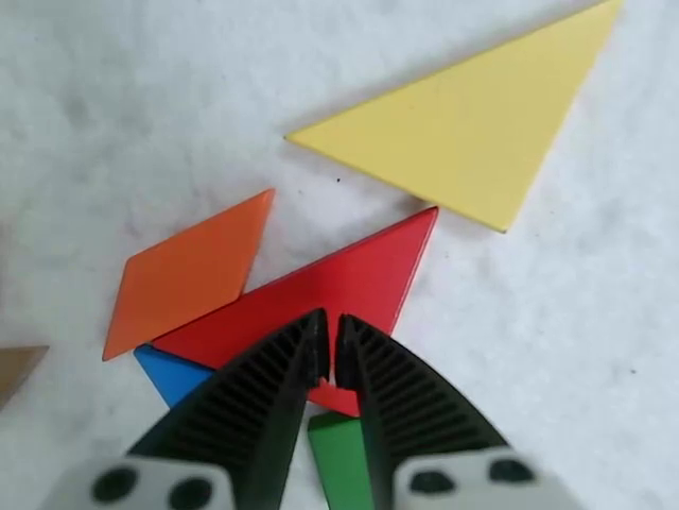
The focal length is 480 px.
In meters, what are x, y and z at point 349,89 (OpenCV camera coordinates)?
(-0.001, -0.048, 0.138)

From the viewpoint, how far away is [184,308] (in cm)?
14.9

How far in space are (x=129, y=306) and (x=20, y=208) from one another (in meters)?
0.04

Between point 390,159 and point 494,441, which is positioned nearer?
point 494,441

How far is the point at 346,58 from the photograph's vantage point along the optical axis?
0.447 feet

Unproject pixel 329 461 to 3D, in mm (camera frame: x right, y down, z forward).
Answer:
(-7, 66, 154)

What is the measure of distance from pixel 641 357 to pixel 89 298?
17.7 cm

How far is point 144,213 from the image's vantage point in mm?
147

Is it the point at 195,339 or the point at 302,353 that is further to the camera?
the point at 195,339

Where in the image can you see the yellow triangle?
[467, 128]

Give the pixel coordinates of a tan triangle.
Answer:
(16, 367)

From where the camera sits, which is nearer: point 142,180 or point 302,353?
point 302,353

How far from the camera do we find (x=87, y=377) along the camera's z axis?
159 mm

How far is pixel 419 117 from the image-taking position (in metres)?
0.14

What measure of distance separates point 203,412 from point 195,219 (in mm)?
72

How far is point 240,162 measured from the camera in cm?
14.3

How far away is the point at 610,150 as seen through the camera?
0.460 ft

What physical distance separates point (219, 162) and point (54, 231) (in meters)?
0.06

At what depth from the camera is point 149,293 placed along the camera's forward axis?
0.15 m
